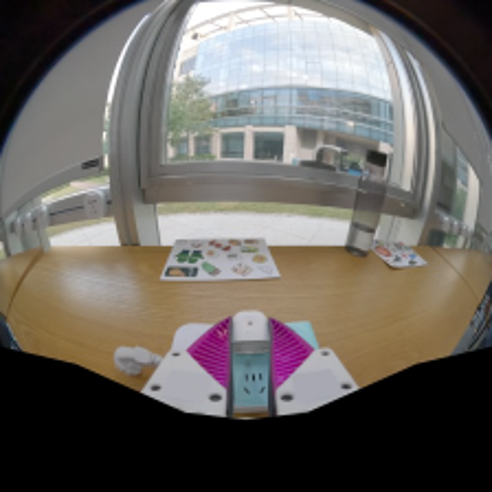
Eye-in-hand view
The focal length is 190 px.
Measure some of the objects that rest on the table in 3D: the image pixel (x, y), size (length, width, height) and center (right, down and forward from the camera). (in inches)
1. white power plug: [130, 361]; [2.1, 0.9, 1.6]; [-4.4, 5.0, 5.8] in

